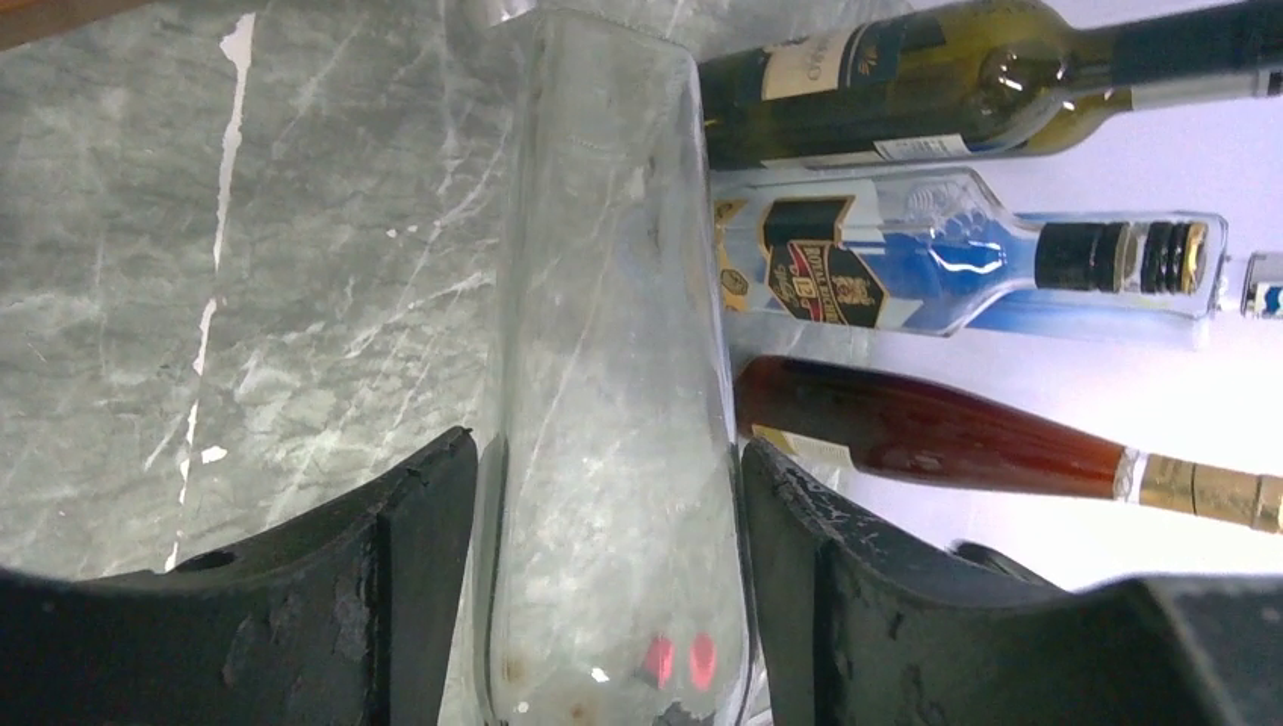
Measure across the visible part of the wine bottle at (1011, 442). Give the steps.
True size ≈ 5.0 cm
Edges: (1001, 490), (1019, 410)
Size in pixels = √((1019 − 1001)² + (490 − 410)²) = 82 px
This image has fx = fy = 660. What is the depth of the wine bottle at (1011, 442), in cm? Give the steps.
Distance from the camera = focal length × true size ÷ size in pixels = 660 × 5.0 ÷ 82 = 40.2 cm
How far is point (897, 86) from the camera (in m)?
0.327
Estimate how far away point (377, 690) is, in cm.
9.0
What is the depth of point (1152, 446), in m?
0.566
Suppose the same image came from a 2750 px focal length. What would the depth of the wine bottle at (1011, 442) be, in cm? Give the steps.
Distance from the camera = focal length × true size ÷ size in pixels = 2750 × 5.0 ÷ 82 = 167.7 cm
